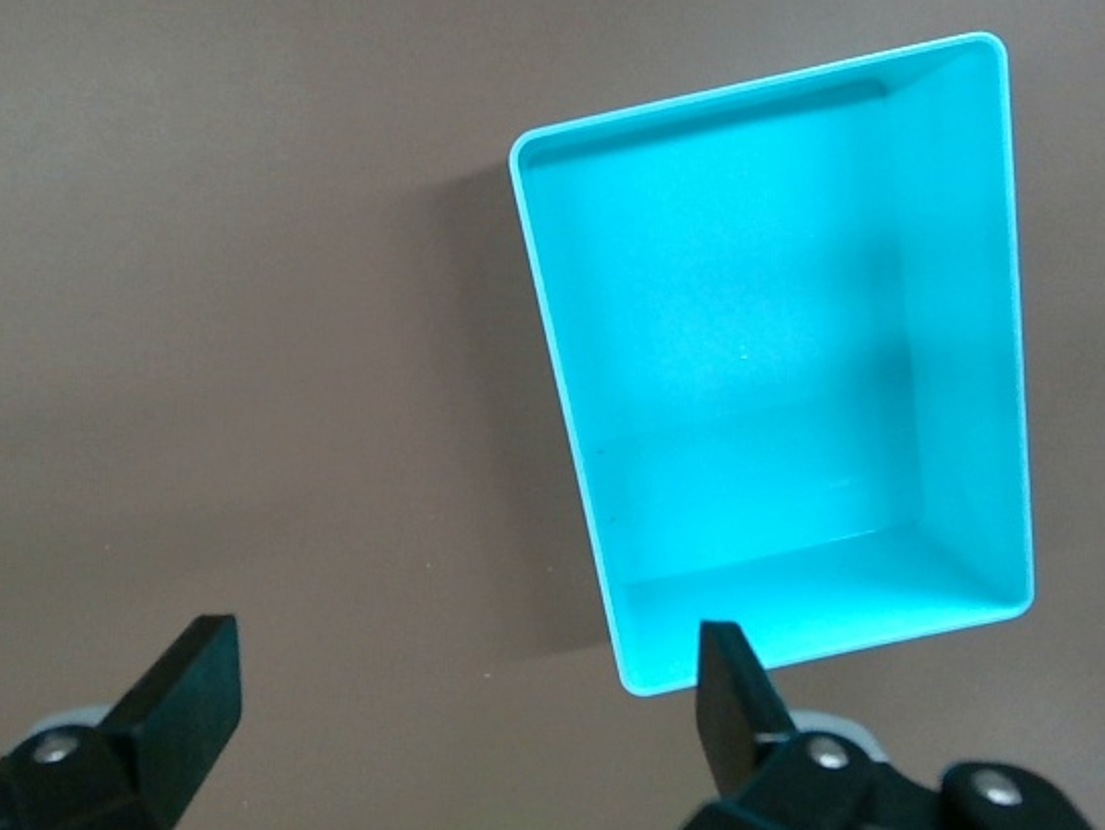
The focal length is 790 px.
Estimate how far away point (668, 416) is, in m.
0.51
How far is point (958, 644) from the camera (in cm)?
56.1
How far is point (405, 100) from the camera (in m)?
0.46
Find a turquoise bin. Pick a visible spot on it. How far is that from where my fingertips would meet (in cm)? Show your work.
Where the fingertips would meet: pixel (475, 638), depth ≈ 16.4 cm
Turquoise bin: pixel (776, 260), depth ≈ 48.7 cm
Ahead = object depth - fingertip depth = 48.7 - 16.4 = 32.3 cm
Right of the fingertips ≈ 16.6 cm
Down from the fingertips ≈ -11.8 cm
Straight-line distance = √(ahead² + right² + down²) = √(32.3² + 16.6² + (-11.8)²) = 38.2 cm
